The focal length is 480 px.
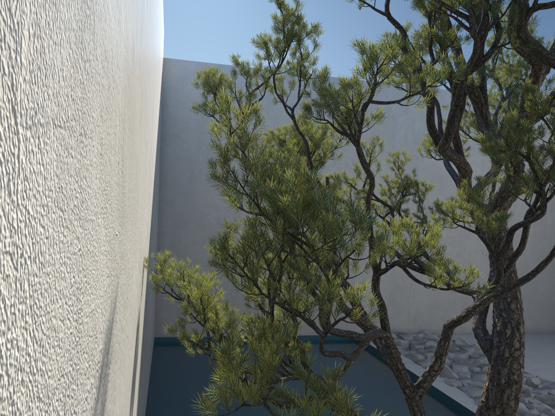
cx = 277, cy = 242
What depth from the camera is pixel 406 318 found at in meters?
5.40

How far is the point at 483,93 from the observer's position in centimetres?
217

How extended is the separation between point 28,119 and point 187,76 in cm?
468

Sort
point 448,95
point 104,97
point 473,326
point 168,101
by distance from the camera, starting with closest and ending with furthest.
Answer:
point 104,97
point 473,326
point 168,101
point 448,95

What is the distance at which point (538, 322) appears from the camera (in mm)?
5792

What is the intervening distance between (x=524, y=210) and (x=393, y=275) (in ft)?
5.96

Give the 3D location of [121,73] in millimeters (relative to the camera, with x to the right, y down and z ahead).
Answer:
(-321, -350, 989)

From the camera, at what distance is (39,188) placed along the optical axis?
0.40 meters

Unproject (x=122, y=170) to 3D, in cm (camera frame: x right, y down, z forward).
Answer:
(-34, -16, 106)

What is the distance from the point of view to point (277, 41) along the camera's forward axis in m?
1.95

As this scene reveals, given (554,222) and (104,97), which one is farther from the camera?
(554,222)

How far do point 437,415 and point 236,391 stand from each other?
2.83m

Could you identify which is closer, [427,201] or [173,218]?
[173,218]

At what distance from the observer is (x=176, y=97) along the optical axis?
4709 mm

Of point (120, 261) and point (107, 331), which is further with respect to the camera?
point (120, 261)

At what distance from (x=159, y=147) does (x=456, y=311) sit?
3.74 meters

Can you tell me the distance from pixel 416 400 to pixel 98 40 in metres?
1.99

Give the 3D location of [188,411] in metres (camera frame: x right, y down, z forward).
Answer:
(-0.58, 1.11, 3.16)

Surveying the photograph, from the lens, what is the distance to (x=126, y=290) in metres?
1.28

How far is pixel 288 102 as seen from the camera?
495 centimetres

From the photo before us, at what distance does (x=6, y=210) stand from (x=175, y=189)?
4.55m

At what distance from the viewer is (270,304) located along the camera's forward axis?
3.71 ft

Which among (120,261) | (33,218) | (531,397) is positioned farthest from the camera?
(531,397)
